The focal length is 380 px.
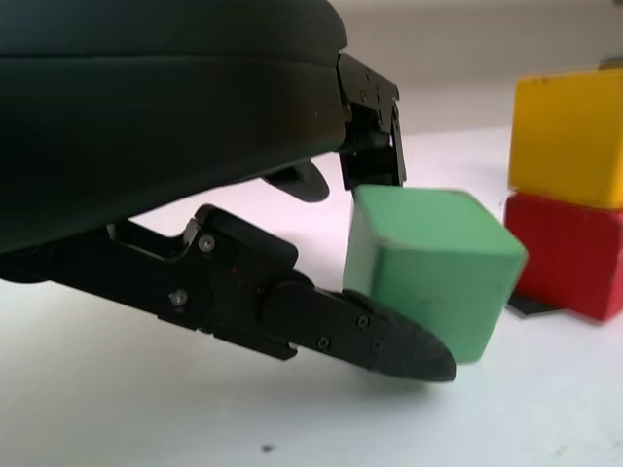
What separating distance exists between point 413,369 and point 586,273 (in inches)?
4.54

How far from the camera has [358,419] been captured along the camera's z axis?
0.133 metres

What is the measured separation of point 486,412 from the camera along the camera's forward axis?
0.132m

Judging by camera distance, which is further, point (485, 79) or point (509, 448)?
point (485, 79)

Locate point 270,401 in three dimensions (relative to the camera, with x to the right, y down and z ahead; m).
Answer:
(-0.015, 0.065, 0.144)

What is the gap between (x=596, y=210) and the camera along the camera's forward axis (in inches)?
6.25

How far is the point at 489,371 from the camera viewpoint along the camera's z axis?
149mm

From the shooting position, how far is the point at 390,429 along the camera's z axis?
12.9 centimetres

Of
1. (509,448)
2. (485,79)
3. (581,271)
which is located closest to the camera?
(509,448)

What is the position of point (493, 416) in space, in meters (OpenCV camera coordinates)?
(0.063, 0.064, 0.130)

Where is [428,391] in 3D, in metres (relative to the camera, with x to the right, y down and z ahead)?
(0.044, 0.060, 0.142)

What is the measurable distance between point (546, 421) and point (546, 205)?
95 mm

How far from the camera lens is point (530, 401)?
0.135m

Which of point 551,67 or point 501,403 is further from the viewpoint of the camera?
point 551,67

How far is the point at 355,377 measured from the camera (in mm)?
151

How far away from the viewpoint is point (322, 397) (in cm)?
14.3

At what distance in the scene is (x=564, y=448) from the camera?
4.64 inches

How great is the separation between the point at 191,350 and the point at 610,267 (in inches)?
7.37

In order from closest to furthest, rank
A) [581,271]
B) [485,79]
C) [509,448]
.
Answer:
[509,448] → [581,271] → [485,79]

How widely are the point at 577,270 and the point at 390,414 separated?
0.111 m

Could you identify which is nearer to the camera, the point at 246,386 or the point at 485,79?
the point at 246,386

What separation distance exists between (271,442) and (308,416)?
1.6 cm

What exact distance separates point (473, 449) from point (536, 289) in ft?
0.337
